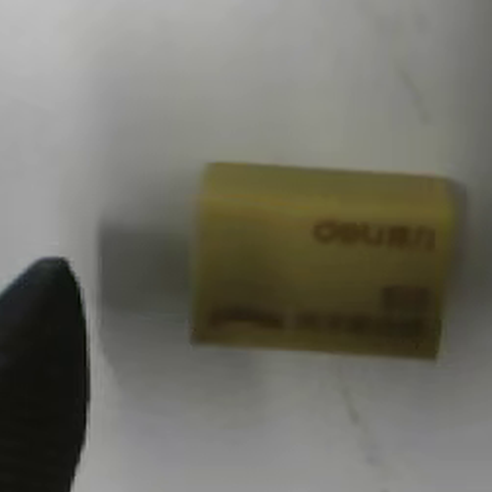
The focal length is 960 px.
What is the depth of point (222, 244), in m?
0.11
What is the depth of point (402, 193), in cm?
11.8
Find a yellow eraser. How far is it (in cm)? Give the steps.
Pixel: (316, 259)
Opposite edges: (195, 252), (449, 268)
Apparent size = sqrt((449 - 195)^2 + (268 - 252)^2) = 255 px
True size: about 3.0 cm
Depth = focal length * true size / apparent size = 960 * 3.0 / 255 = 11.3 cm
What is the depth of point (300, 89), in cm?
11.9
